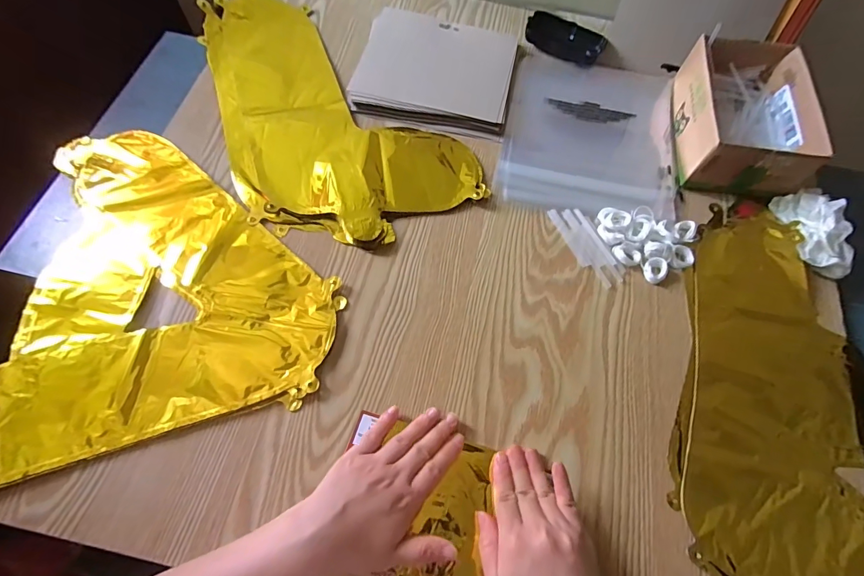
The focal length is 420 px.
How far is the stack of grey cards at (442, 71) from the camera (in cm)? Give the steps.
Edge pixels: (359, 59), (510, 87)
Real size ≈ 20.2 cm
Size in pixels = √((510 - 359)² + (87 - 59)²) = 154 px
Distance = focal length · real size / size in pixels = 420 · 20.2 / 154 = 55.1 cm
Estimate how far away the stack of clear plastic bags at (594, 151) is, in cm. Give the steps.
Edge pixels: (494, 176), (674, 176)
Real size ≈ 22.9 cm
Size in pixels = 674 - 494 = 180 px
Distance = focal length · real size / size in pixels = 420 · 22.9 / 180 = 53.4 cm
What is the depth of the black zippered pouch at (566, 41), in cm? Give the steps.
Edge pixels: (525, 25), (601, 55)
Real size ≈ 11.3 cm
Size in pixels = √((601 - 525)² + (55 - 25)²) = 82 px
Distance = focal length · real size / size in pixels = 420 · 11.3 / 82 = 57.9 cm
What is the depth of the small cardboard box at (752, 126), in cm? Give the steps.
Edge pixels: (672, 135), (830, 135)
Real size ≈ 19.2 cm
Size in pixels = 830 - 672 = 158 px
Distance = focal length · real size / size in pixels = 420 · 19.2 / 158 = 51.0 cm
